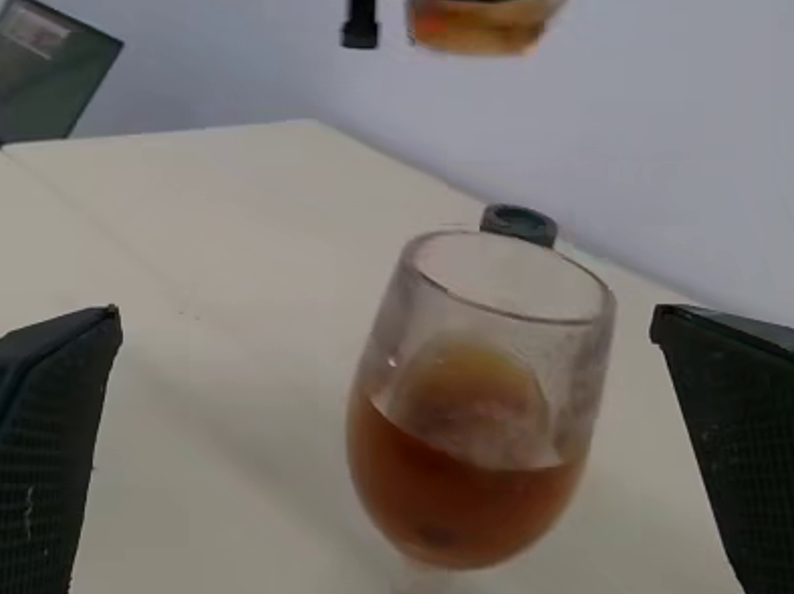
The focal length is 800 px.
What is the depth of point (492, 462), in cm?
20.4
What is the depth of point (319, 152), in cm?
83.0
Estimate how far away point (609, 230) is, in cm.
67.5
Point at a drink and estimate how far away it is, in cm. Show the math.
Location: (464, 470)
Edge pixels: (401, 378), (526, 546)
Size in pixels = sqrt((526 - 401)**2 + (546 - 378)**2) = 209 px
Real size ~ 5.8 cm
Depth = focal length * real size / size in pixels = 800 * 5.8 / 209 = 22.2 cm
